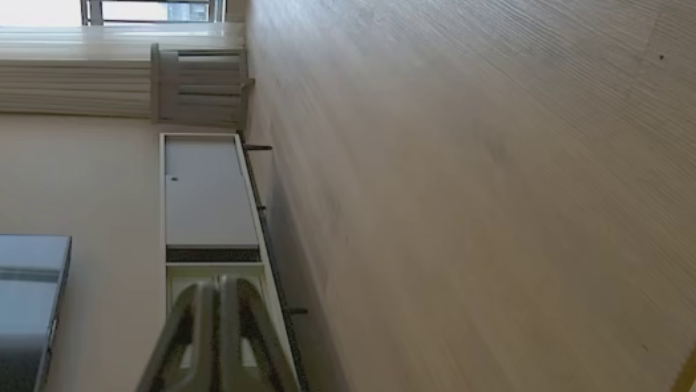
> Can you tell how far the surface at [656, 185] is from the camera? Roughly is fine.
About 29in.
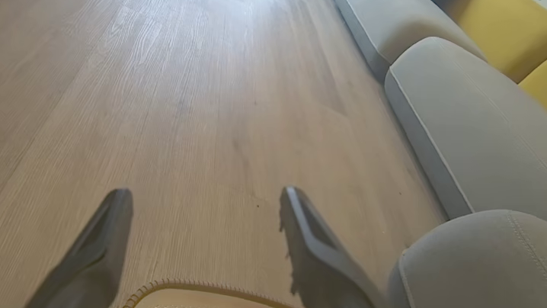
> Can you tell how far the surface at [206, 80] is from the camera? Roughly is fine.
About 44in.
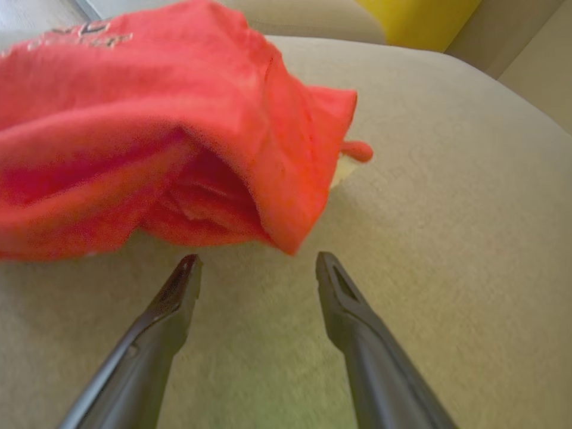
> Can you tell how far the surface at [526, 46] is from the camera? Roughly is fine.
About 36in.
